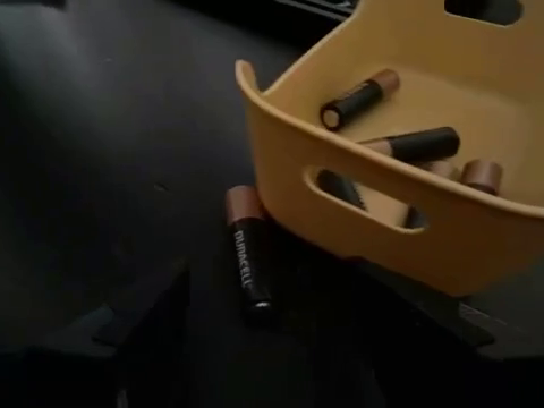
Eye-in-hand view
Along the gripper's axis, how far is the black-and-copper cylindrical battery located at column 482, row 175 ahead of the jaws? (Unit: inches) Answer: Approx. 1.8 inches.
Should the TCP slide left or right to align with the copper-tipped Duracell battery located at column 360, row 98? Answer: Right.
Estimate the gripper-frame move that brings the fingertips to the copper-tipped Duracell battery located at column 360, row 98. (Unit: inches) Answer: Right by 2.2 inches / up by 1.6 inches / forward by 3.8 inches.
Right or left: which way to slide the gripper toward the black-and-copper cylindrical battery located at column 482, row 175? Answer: Right.
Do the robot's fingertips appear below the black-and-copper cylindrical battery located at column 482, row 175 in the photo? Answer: Yes.
